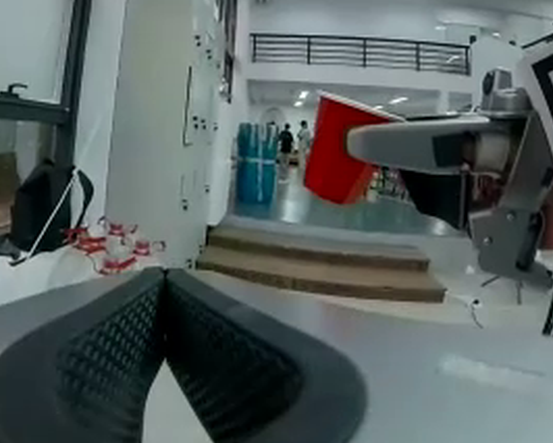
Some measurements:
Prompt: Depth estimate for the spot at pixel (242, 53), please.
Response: Approximately 5575 millimetres

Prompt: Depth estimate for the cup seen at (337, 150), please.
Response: Approximately 239 millimetres

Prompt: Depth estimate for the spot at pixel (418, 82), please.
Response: Approximately 6217 millimetres

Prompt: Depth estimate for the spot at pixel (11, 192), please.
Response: Approximately 1182 millimetres

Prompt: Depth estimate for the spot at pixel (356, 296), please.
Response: Approximately 2238 millimetres

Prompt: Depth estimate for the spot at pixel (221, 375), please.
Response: Approximately 94 millimetres

